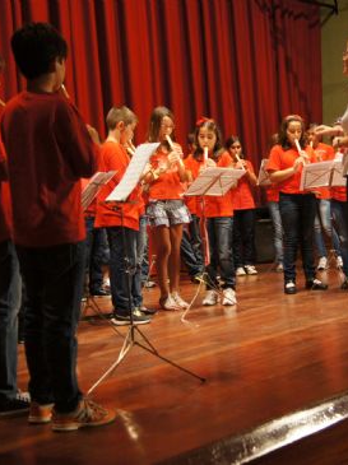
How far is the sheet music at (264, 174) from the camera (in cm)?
814.1
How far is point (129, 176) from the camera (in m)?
3.524
